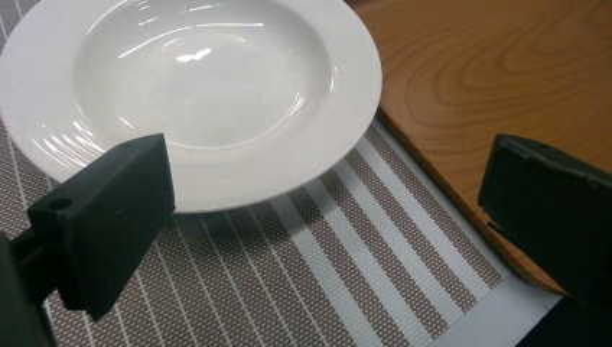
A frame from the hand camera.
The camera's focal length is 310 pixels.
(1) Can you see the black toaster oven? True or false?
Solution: false
(2) Tell me the distance from the viewpoint to pixel [127, 246]. (Unit: cm)
Solution: 6.9
(3) Where in the image do you see the plate, and how far from the camera (in cm)?
Solution: [195, 80], 20.9 cm
(4) How far into the scene is pixel [511, 297], counting from the camera (cm)?
Solution: 17.0
